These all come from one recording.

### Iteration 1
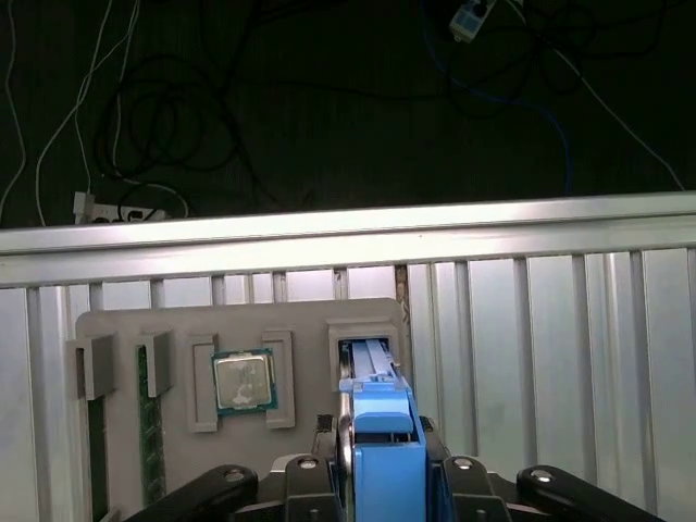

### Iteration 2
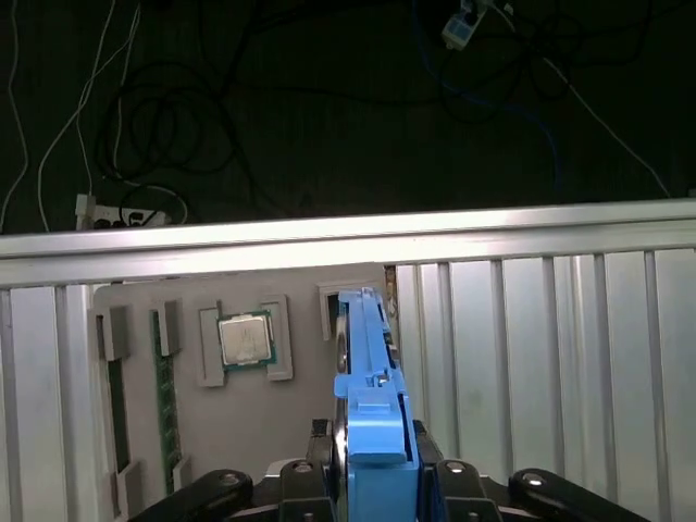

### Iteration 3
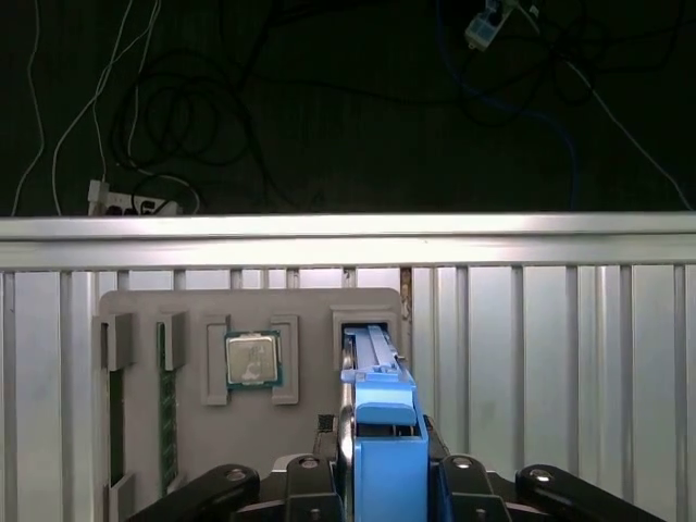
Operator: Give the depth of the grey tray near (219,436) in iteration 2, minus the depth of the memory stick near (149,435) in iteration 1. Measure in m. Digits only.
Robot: 0.047
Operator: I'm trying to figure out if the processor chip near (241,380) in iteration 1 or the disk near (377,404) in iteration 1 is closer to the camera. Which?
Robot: disk
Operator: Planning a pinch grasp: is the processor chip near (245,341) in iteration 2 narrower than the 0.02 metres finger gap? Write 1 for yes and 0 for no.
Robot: 0
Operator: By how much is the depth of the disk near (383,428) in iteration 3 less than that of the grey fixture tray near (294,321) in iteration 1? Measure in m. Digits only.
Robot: 0.147
